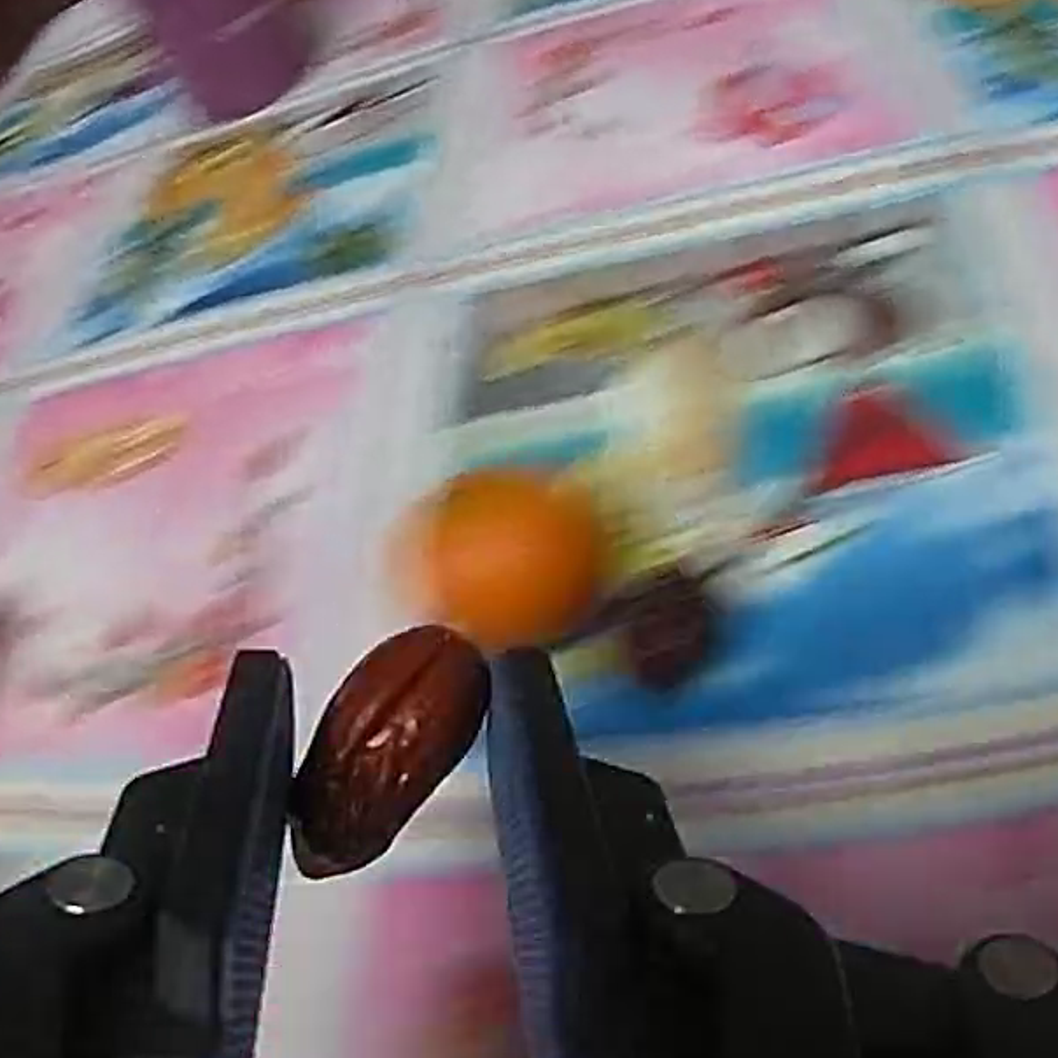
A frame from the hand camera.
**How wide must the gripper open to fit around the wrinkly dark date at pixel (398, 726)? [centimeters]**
I'd estimate 1.5 cm.

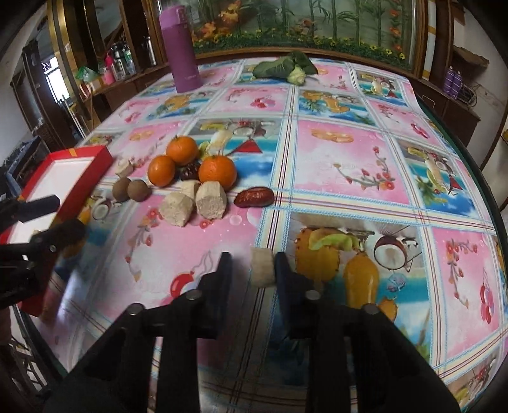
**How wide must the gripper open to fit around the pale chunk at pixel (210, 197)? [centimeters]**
I'd estimate 2.4 cm.

